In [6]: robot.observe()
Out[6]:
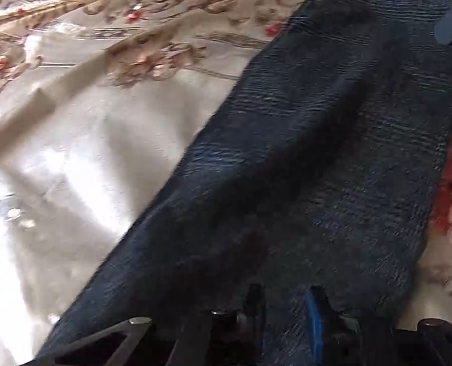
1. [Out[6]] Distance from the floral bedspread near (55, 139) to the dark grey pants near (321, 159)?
216 mm
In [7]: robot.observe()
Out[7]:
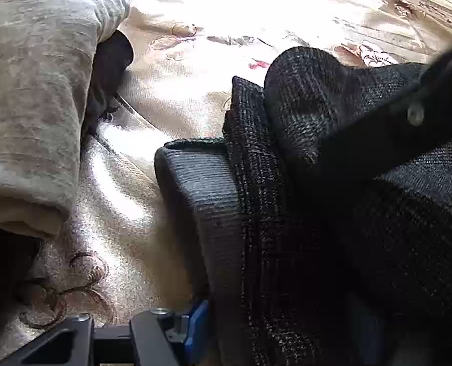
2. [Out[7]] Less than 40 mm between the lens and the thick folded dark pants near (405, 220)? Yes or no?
No
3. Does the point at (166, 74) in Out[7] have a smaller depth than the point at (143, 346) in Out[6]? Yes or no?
No
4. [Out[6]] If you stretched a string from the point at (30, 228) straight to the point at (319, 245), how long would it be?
196 mm
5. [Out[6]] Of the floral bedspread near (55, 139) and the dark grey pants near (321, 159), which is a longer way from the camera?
The floral bedspread
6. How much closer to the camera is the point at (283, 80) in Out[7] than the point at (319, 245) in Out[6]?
26 mm
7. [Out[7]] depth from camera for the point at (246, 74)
258 mm
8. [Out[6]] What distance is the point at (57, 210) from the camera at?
243 mm
